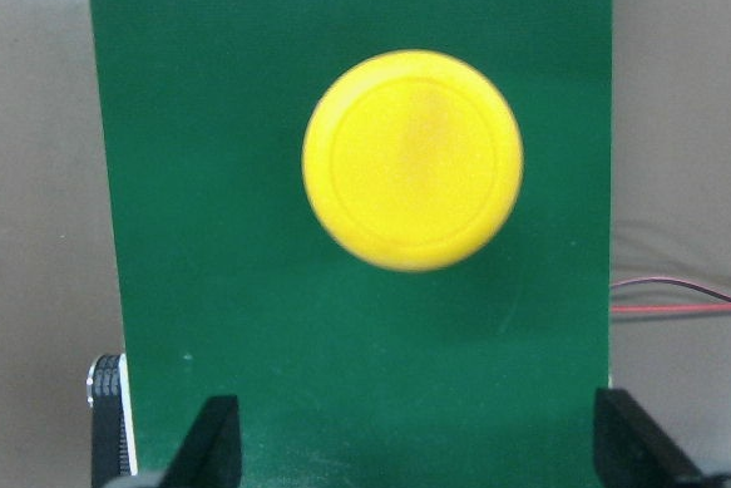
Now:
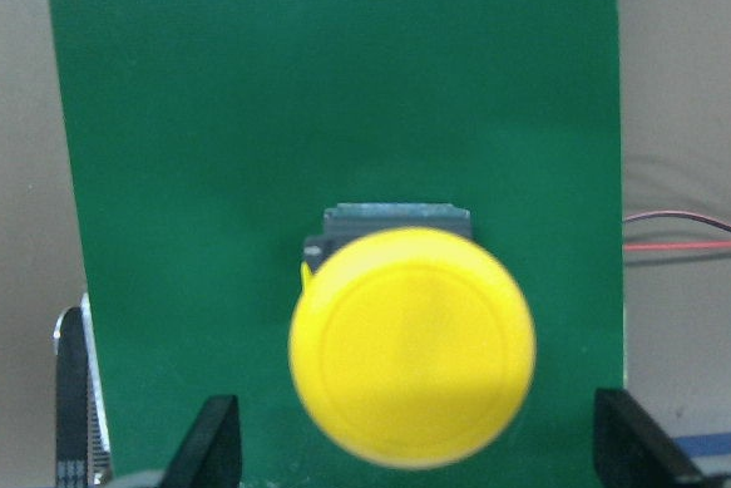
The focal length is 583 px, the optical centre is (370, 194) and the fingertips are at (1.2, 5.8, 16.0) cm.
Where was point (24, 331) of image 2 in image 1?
[54, 370]
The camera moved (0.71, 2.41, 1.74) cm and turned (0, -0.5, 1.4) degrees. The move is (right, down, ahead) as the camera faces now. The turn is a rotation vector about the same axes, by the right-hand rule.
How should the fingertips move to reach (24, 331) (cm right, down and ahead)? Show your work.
In image 1: (54, 370)
Lens distortion: small
Corrected for the turn = (54, 370) rotated by (0, 0.5, -1.4) degrees = (65, 377)
Disparity in y = 377 - 331 = 46 px
Pixels from centre = 377 - 194 = 183 px
Depth = (focal length * move down - pixels from centre * move ahead) / disparity = (583 * 2.41 - 183 * 1.74) / 46 = (1405.03 - 318.42) / 46 = 1086.61 / 46 = 23.6 cm
Right of the camera = (x - centre x) * depth / focal length = (24 - 370) * 23.6 / 583 = -14.0 cm
Down from the camera = (y - centre y) * depth / focal length = (331 - 194) * 23.6 / 583 = 5.5 cm
From the fingertips = (right, down, depth) - fingertips = (-14.0, 5.5, 23.6) - (1.2, 5.8, 16.0) = (-15.2, -0.3, 7.6) cm
If I closed now, would that point be between the fingertips? no
